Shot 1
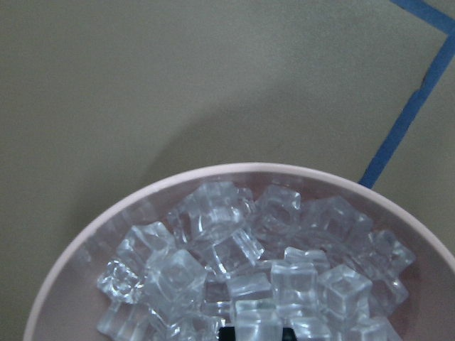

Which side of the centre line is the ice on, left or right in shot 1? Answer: left
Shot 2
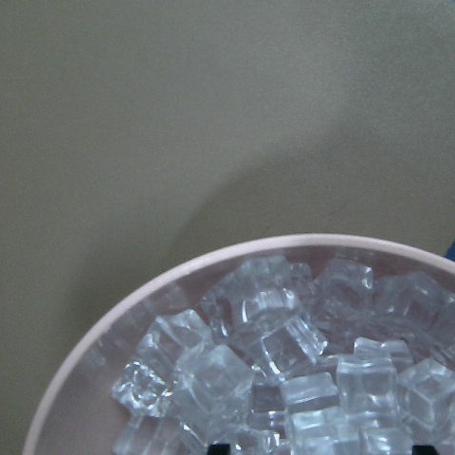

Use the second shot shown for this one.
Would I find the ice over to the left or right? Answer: right
